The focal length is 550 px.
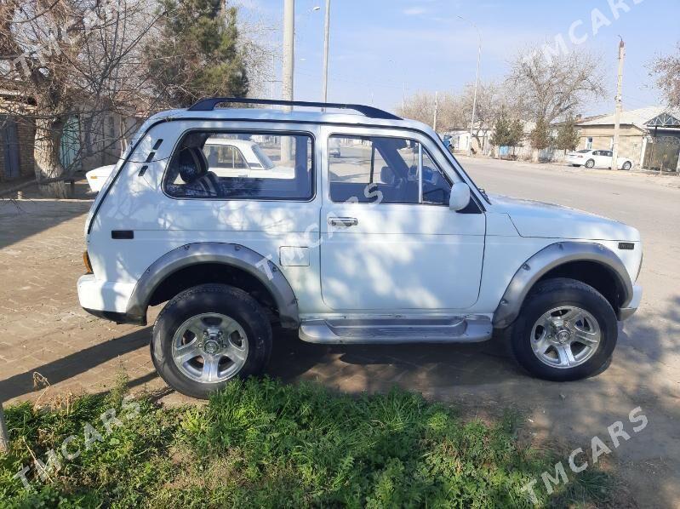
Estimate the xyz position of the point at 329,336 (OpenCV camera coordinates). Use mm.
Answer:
(-73, 588, 3971)

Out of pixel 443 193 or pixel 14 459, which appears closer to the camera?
pixel 14 459

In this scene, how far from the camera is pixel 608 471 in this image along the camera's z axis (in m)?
3.22

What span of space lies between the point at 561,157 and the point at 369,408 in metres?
53.4

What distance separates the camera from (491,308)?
13.9 ft

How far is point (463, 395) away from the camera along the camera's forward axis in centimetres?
411

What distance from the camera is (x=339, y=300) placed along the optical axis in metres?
4.08

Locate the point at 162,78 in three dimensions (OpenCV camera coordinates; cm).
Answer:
(-136, -135, 425)

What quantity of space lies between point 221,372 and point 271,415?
70cm

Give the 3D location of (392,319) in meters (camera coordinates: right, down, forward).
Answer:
(0.40, 0.49, 4.19)

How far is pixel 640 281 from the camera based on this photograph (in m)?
7.49

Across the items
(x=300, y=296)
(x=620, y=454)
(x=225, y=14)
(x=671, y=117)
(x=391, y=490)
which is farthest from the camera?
(x=671, y=117)

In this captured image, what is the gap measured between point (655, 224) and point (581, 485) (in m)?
10.8

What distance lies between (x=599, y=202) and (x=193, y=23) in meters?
13.3

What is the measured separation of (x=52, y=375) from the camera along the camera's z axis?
4219mm

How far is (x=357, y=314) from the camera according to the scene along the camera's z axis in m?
4.16

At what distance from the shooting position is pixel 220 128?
13.0ft

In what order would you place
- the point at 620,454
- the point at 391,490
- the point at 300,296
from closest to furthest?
the point at 391,490, the point at 620,454, the point at 300,296

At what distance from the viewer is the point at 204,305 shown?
3.83 metres

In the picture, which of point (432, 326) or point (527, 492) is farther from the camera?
point (432, 326)

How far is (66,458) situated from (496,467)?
240 cm

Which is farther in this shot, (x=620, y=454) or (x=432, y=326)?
(x=432, y=326)

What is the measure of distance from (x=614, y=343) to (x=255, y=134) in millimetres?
3142
